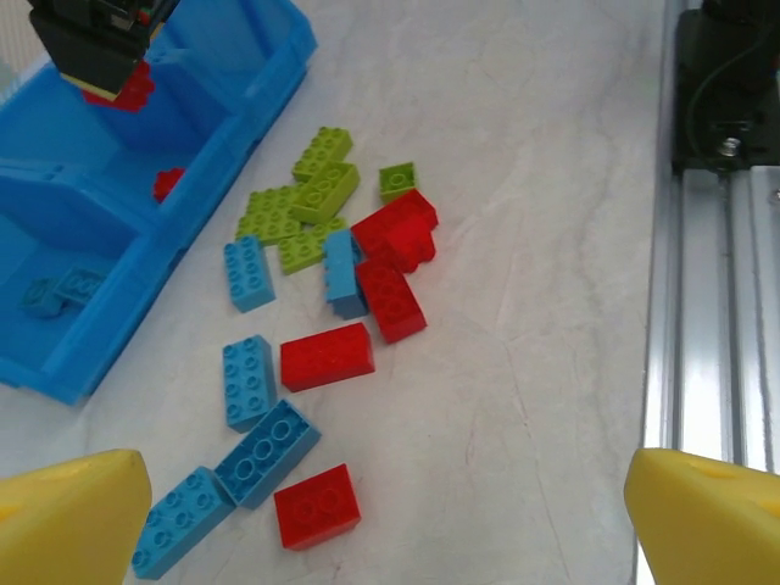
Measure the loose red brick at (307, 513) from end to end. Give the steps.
Real span ≈ 4.7 cm
Opposite edges: (278, 526), (354, 493)
Apparent span = √((354 - 278)² + (526 - 493)²) = 83 px
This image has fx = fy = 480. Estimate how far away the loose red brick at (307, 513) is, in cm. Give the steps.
Depth = focal length · real span / apparent span = 480 · 4.7 / 83 = 27.2 cm
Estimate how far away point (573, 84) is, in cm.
44.6
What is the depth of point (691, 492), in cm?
7.5
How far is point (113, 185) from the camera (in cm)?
38.3
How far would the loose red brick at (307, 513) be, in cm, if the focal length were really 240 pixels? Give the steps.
Depth = focal length · real span / apparent span = 240 · 4.7 / 83 = 13.6 cm
